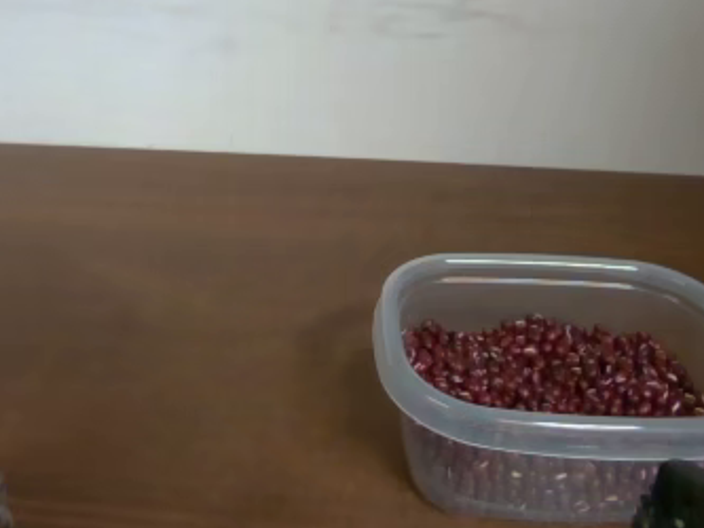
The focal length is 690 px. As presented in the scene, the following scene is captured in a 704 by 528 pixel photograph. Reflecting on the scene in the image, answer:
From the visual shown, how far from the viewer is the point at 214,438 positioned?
13.02 inches

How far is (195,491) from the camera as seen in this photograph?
303 millimetres

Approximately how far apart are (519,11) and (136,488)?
463 millimetres

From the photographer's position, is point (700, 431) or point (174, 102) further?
point (174, 102)

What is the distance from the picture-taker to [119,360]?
372mm

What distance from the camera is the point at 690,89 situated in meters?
0.60

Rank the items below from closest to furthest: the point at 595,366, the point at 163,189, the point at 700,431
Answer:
the point at 700,431 → the point at 595,366 → the point at 163,189

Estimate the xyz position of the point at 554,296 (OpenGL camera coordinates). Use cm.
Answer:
(10.1, -1.6, -34.7)

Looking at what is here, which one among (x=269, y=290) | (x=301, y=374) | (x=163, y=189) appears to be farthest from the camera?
(x=163, y=189)

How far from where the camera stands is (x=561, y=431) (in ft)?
0.82

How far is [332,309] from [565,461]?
19.2 centimetres

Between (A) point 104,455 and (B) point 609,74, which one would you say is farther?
(B) point 609,74

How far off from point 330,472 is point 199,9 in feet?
1.32

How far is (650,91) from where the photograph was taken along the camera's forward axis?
60.0 cm

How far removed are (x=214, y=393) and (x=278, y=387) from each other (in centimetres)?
3.3

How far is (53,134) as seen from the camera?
61.0cm

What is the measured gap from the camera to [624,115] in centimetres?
61.2

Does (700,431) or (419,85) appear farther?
(419,85)

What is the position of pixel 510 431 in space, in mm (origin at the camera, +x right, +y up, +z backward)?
(56, -60, -249)

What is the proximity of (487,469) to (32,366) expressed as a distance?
0.798ft

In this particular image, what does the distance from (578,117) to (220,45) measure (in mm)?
318

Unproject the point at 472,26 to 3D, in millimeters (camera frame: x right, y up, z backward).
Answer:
(100, 198, -566)

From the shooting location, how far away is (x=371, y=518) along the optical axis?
0.30m
